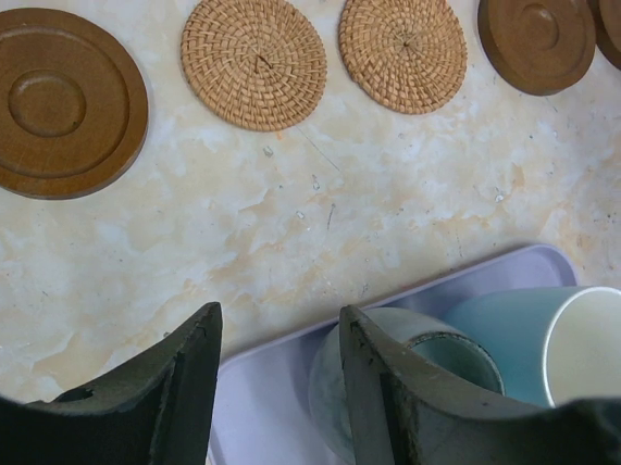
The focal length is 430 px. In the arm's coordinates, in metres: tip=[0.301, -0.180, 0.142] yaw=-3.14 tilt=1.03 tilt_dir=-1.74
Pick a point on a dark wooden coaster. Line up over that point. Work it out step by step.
Dark wooden coaster: pixel (537, 42)
Going straight down, the gripper lands at: (231, 317)
Error right in the image ≈ 0.246 m
Error up in the image ≈ 0.223 m
Image right, in the arm's axes = (cos(yaw), sin(yaw)) = (cos(-3.14), sin(-3.14)) = (-1.000, -0.002)
Image up, in the arm's axes = (-sin(yaw), cos(yaw)) = (0.002, -1.000)
Move = error right · image right + error up · image up = 0.246 · (-1.000, -0.002) + 0.223 · (0.002, -1.000) = (-0.246, -0.223) m
Target = tip + move = (0.301, -0.180) + (-0.246, -0.223) = (0.055, -0.403) m
Length of the move = √((-0.246)² + (-0.223)²) = 0.332 m
Already lined up (within 0.02 m)? 0.332 ≥ 0.02, so no
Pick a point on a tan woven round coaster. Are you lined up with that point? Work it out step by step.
Tan woven round coaster: pixel (252, 53)
Going straight down, the gripper lands at: (231, 317)
Error right in the image ≈ 0.009 m
Error up in the image ≈ 0.172 m
Image right, in the arm's axes = (cos(yaw), sin(yaw)) = (cos(-3.14), sin(-3.14)) = (-1.000, -0.002)
Image up, in the arm's axes = (-sin(yaw), cos(yaw)) = (0.002, -1.000)
Move = error right · image right + error up · image up = 0.009 · (-1.000, -0.002) + 0.172 · (0.002, -1.000) = (-0.009, -0.172) m
Target = tip + move = (0.301, -0.180) + (-0.009, -0.172) = (0.292, -0.352) m
Length of the move = √((-0.009)² + (-0.172)²) = 0.172 m
Lined up (within 0.02 m)? 0.172 ≥ 0.02, so no
